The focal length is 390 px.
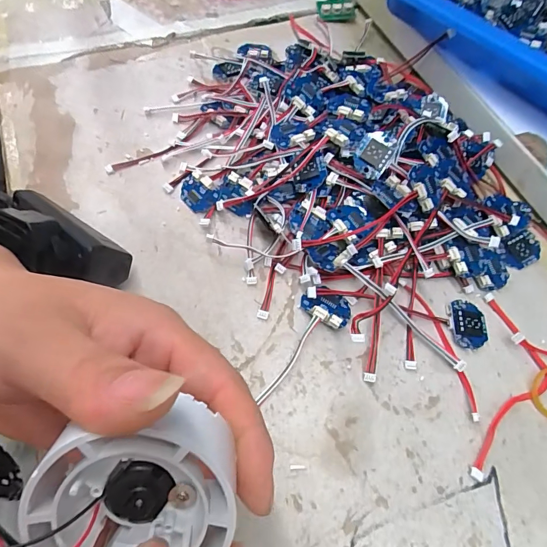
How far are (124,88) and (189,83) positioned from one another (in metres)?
0.052

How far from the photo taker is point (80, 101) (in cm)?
29.5

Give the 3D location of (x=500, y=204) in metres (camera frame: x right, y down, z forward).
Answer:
(0.148, -0.045, 0.253)

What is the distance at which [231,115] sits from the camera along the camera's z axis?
0.939ft

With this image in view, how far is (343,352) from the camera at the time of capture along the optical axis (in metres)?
0.217

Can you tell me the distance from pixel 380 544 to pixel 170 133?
279 mm

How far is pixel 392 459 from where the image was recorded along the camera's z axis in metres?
0.192

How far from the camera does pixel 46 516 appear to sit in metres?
0.098

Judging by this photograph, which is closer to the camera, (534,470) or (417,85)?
(534,470)

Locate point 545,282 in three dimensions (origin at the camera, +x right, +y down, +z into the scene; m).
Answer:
(0.173, 0.006, 0.248)

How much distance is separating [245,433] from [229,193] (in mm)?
169

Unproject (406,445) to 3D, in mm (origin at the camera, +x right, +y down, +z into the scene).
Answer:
(67, 86, 195)

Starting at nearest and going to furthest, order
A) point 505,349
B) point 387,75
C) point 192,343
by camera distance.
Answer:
1. point 192,343
2. point 505,349
3. point 387,75

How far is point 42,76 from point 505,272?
0.364 meters

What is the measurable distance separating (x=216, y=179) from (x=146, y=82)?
128 mm

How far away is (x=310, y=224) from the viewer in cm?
24.7

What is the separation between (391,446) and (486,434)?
0.171ft

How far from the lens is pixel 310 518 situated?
6.99 inches

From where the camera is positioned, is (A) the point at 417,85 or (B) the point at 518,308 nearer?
(B) the point at 518,308

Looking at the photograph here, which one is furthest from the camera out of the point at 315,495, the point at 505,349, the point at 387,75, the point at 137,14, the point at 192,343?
the point at 137,14

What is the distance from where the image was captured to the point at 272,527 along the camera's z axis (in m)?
0.176

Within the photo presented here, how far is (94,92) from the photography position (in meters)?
0.303

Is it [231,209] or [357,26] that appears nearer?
[231,209]
